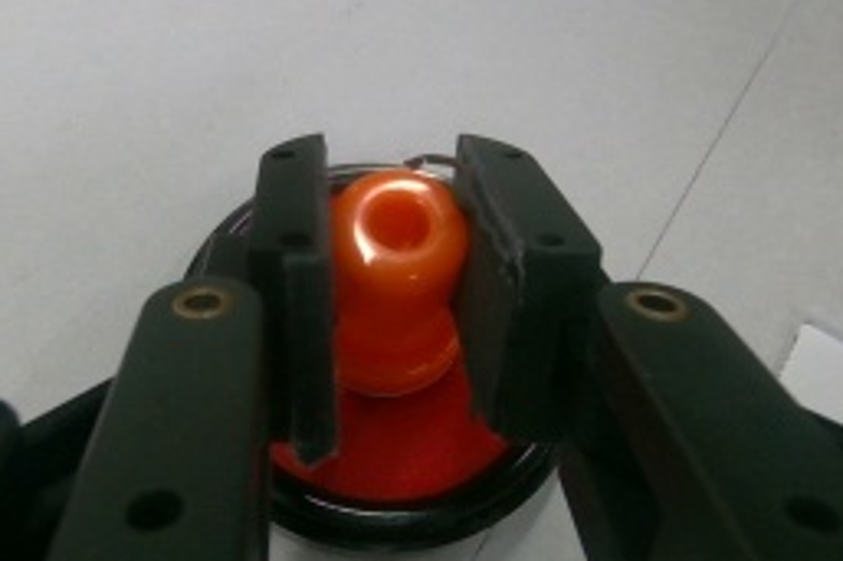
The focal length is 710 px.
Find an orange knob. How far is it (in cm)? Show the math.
Pixel: (395, 214)
Edges: (400, 172), (400, 392)
Size in pixels = 392 - 172 = 220 px
Physical size: about 3.2 cm
Distance from the camera = focal length * physical size / size in pixels = 710 * 3.2 / 220 = 10.3 cm
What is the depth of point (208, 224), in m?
0.140
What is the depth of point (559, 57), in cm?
16.6
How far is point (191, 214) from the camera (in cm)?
14.1
